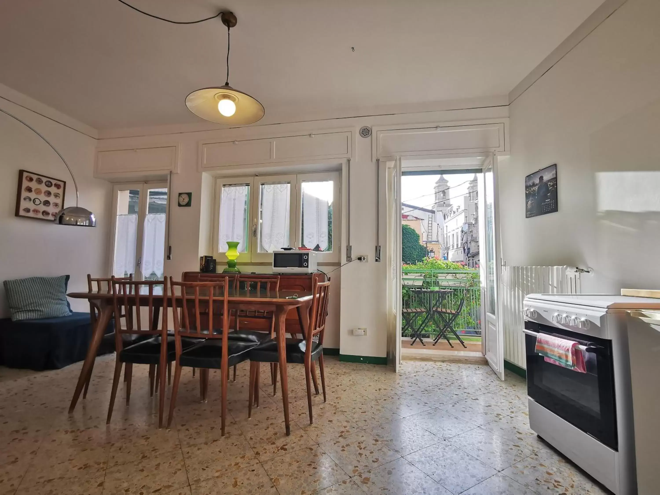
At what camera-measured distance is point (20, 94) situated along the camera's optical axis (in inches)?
132

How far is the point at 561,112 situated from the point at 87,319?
16.1 ft

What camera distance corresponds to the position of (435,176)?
3.97 meters

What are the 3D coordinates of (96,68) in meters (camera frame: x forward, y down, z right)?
(2.89, -1.68, -2.19)

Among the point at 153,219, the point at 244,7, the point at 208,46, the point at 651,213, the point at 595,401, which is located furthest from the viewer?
the point at 153,219

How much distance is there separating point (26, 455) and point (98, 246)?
331cm

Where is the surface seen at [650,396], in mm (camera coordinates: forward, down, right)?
(1231, 597, 1280)

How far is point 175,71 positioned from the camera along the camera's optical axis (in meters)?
2.93

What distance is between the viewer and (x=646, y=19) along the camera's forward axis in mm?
1808

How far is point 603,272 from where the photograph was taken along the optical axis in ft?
6.82

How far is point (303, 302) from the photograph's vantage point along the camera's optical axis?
6.23ft

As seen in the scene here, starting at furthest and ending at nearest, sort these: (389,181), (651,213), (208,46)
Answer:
(389,181)
(208,46)
(651,213)

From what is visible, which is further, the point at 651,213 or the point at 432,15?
the point at 432,15

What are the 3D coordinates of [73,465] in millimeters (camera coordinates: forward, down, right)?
(1520, 1075, -1266)

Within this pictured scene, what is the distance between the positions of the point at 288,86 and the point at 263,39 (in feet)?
2.24

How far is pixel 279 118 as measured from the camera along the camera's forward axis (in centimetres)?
371

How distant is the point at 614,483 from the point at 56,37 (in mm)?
4509

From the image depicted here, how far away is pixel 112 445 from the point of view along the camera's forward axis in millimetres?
1695

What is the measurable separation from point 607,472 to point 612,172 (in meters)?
1.74

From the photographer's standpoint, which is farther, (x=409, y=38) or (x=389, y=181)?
(x=389, y=181)

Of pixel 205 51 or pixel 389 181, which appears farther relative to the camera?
pixel 389 181

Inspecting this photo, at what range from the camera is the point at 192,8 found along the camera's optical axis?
86.0 inches

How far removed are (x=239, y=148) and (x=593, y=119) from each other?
343 centimetres
